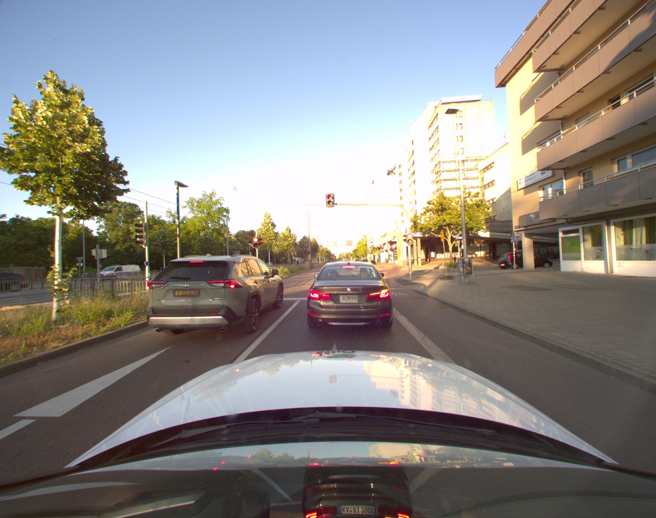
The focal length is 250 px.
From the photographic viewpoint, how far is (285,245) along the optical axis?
3433cm

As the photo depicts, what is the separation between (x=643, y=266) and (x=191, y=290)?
56.1ft

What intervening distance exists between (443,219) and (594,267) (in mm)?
18553

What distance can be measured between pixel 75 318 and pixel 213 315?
4.60 m

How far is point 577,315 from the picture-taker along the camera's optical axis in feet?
17.3

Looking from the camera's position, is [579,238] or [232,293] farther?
[579,238]

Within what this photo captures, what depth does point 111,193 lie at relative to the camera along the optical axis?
6.97 m

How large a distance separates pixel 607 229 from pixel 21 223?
3042 inches

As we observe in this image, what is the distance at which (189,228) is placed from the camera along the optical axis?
6219cm

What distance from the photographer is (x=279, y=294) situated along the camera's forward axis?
25.6ft

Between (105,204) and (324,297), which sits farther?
(105,204)

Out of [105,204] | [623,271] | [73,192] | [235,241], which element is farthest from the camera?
[235,241]

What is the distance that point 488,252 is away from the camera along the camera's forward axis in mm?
45550

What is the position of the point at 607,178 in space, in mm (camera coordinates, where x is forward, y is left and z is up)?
(11680, -13062, 3732)

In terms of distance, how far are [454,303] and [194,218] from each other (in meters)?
74.8

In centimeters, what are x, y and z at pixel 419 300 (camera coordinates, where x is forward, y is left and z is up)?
(887, -314, -152)

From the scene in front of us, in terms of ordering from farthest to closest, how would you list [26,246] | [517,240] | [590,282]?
[26,246] > [517,240] > [590,282]

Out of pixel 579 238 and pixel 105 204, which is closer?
pixel 105 204

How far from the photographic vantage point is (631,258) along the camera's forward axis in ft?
36.1

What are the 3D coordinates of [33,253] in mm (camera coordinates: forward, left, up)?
(33487, 40793, 528)

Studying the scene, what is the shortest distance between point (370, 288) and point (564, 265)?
16.2 metres

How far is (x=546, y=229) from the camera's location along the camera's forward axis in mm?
15761

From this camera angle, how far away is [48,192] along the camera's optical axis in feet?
20.4
